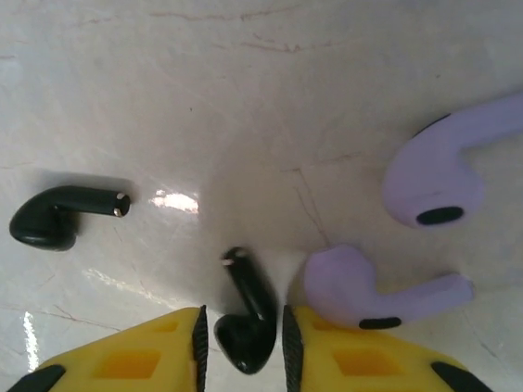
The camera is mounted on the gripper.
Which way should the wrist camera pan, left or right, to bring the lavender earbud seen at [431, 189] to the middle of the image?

Right

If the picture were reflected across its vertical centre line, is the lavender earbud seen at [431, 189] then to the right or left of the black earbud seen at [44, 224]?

Left

